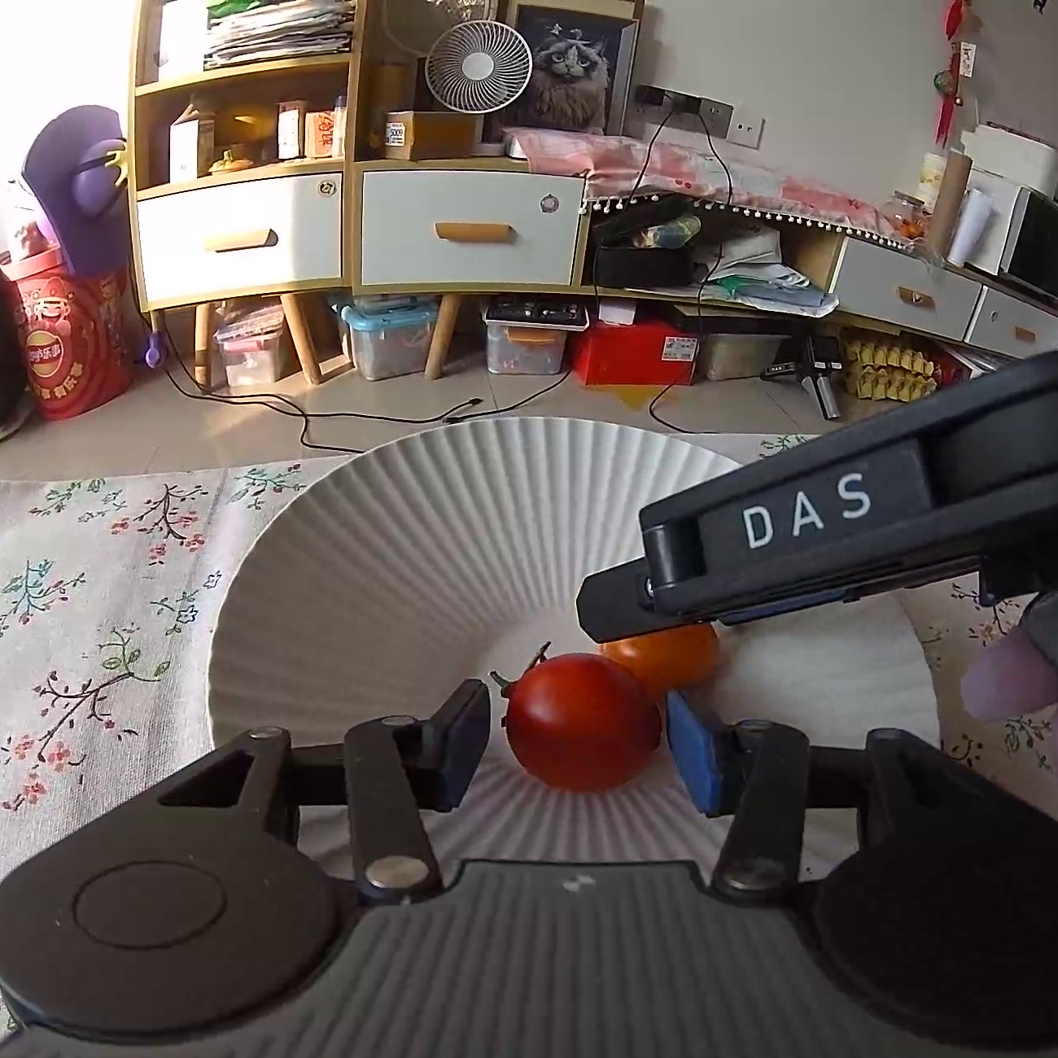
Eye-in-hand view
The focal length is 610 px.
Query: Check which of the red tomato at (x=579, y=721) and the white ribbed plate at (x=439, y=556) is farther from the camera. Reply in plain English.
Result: Of the pair the red tomato at (x=579, y=721) and the white ribbed plate at (x=439, y=556), the one farther out is the white ribbed plate.
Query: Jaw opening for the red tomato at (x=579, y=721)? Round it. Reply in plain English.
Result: Side to side, the width of the red tomato at (x=579, y=721) is about 0.04 m.
